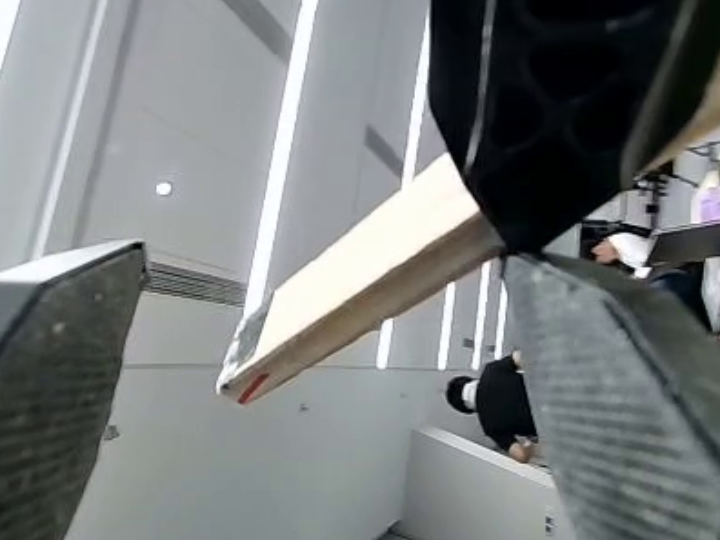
what's the real distance the point at (x=533, y=237) to the point at (x=551, y=120)
[cm] Number only.
2.0
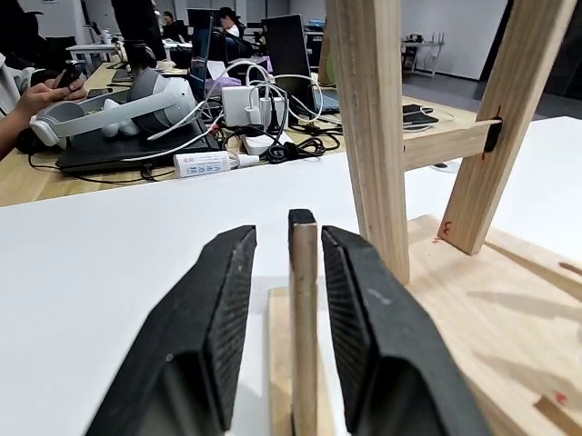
what's the real distance the point at (x=265, y=302) to the point at (x=479, y=381)
[cm] Number only.
15.6
